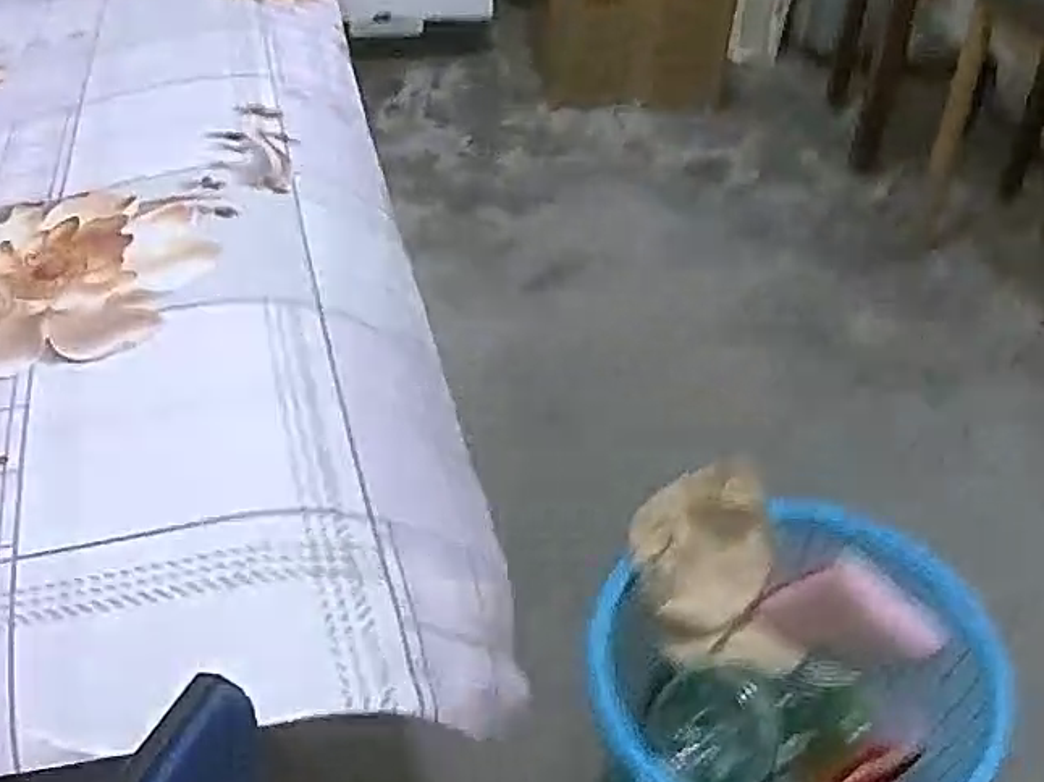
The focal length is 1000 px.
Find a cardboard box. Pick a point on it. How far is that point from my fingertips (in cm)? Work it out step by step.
Where the fingertips would meet: pixel (657, 680), depth ~ 12.9 cm
Cardboard box: pixel (640, 21), depth ~ 147.5 cm
Forward = object depth - fingertip depth = 147.5 - 12.9 = 134.6 cm
Right of the fingertips ~ -1.5 cm
Down from the fingertips ~ -63.9 cm
Distance = sqrt(forward**2 + right**2 + down**2) = sqrt(134.6**2 + (-1.5)**2 + (-63.9)**2) = 149.0 cm
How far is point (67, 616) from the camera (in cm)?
20.4
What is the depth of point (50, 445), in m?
0.24
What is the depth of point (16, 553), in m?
0.21
